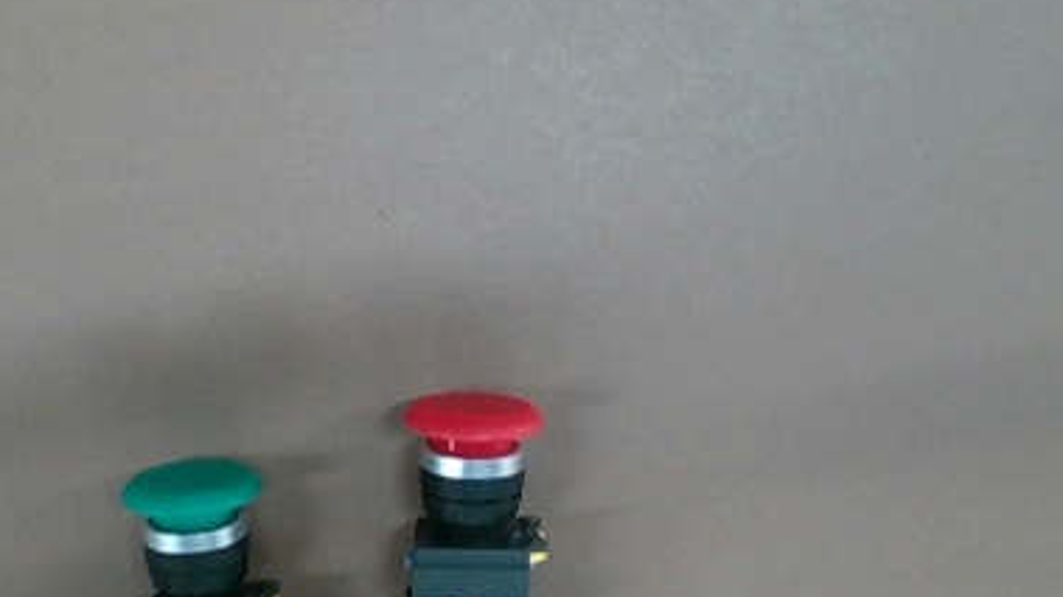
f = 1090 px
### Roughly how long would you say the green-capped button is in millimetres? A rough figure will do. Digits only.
36

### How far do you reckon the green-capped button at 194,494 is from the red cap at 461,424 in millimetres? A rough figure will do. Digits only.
76

